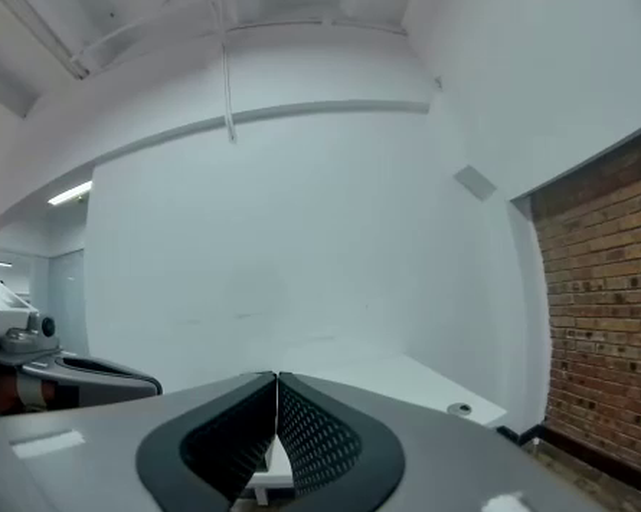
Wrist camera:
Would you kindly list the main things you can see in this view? I can see a dark gripper with two textured fingers, a white surface with a round grey fitting, a grey and black device at the left edge, a ceiling light, white walls and a brick wall section.
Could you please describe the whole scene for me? The view looks past a grey and black gripper, whose textured fingers meet near the bottom centre, towards a large white wall. A white surface with a round grey fitting sits in front of the wall, and brickwork shows on the right. On the left there is part of a grey and black device, with a lit ceiling light in the area beyond.
The point @ column 395, row 374 vs the spot at column 193, row 236: is the first one farther from the camera? No
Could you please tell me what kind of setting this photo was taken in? It appears to be an indoor room with plain white walls and a section of exposed brick.
